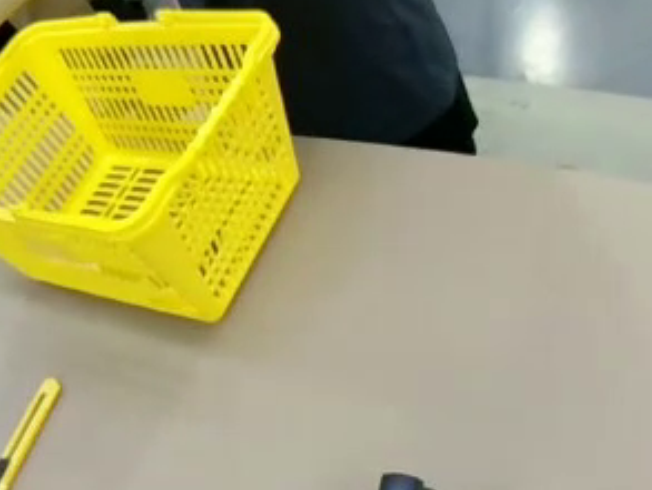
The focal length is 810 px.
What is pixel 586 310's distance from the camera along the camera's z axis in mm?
636

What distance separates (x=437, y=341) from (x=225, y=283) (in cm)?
20.0

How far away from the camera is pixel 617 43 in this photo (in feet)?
7.130

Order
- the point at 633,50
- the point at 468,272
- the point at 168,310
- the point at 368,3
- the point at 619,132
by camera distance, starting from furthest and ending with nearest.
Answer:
the point at 633,50 → the point at 619,132 → the point at 368,3 → the point at 168,310 → the point at 468,272

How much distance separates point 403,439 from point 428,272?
0.159m

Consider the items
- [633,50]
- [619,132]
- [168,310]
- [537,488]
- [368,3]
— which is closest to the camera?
[537,488]

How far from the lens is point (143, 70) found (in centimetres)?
81.3

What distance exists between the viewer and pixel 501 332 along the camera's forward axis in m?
0.649

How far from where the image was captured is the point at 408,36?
917 mm

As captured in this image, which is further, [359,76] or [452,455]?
[359,76]

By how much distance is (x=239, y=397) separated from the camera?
689 mm

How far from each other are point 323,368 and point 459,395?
0.121 meters

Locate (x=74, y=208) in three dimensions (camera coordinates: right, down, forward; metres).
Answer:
(-0.291, -0.046, 0.909)

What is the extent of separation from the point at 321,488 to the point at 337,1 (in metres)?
0.521

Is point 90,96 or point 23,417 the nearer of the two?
point 23,417

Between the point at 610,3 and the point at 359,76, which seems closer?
the point at 359,76

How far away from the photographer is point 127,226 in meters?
0.582

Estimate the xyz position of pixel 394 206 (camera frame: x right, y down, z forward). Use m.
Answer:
(0.066, -0.037, 0.768)

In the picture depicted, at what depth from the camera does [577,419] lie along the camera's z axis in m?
0.583

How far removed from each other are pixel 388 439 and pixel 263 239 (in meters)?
0.243

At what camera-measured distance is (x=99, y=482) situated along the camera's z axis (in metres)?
0.675

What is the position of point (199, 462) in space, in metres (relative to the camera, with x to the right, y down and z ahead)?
(-0.106, 0.183, 0.660)

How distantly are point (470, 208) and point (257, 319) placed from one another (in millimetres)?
221
